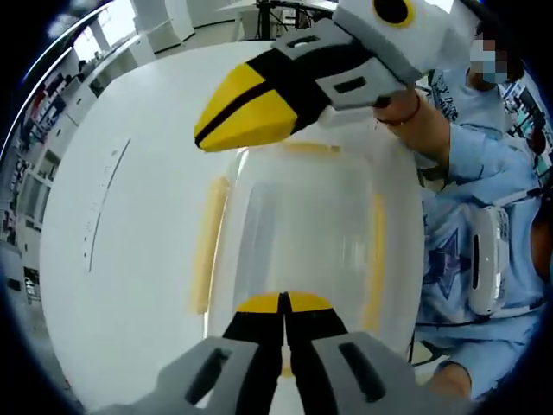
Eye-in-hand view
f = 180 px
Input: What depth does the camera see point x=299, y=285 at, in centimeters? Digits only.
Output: 19.3
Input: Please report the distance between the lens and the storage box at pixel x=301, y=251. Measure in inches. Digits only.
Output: 8.1
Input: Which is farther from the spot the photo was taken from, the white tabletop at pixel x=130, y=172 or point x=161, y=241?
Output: white tabletop at pixel x=130, y=172
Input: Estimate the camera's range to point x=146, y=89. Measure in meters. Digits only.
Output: 0.346
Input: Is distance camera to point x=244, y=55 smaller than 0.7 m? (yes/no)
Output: yes
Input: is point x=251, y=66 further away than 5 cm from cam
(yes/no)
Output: yes
